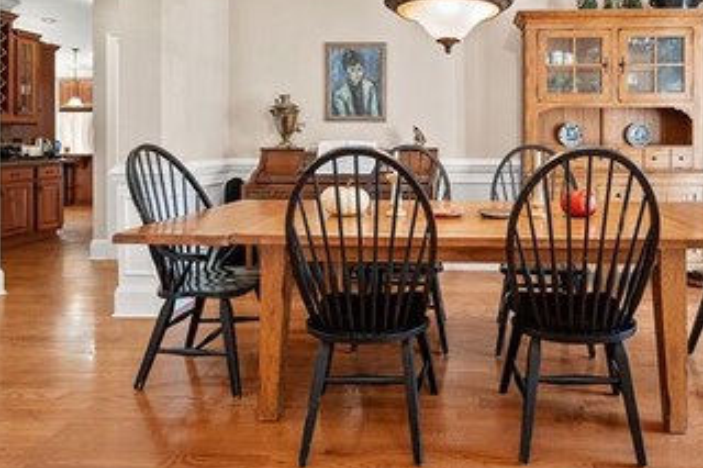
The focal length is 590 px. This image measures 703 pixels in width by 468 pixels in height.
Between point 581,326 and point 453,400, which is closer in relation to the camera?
point 581,326

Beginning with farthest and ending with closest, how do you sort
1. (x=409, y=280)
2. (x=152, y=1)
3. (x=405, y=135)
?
(x=405, y=135) → (x=152, y=1) → (x=409, y=280)

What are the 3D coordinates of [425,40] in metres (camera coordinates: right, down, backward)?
(0.60, -1.56, -4.53)

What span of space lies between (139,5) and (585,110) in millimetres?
3204

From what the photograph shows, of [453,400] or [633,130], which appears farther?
[633,130]

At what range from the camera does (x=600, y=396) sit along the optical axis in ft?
7.83

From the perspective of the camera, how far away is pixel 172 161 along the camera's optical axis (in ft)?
9.22

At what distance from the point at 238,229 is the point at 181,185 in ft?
6.16

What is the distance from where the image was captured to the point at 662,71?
12.9ft

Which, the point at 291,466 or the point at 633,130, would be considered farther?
the point at 633,130

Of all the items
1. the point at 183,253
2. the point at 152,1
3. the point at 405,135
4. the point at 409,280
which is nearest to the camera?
the point at 409,280

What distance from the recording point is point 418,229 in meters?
2.13

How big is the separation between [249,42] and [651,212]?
3.92 meters

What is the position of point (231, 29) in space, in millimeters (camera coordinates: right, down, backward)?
(-946, -1693, -4877)

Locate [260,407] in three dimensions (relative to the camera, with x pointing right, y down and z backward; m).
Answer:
(-0.31, 0.62, -2.37)

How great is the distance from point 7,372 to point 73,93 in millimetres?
9294

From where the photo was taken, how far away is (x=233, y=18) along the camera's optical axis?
486cm

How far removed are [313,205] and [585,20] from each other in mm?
2494

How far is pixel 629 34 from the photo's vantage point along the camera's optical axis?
3.92m

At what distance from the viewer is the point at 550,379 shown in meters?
1.94

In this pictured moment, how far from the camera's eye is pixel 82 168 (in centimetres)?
1046

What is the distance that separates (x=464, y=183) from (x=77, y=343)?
279cm

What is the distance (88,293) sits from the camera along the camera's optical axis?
450 cm
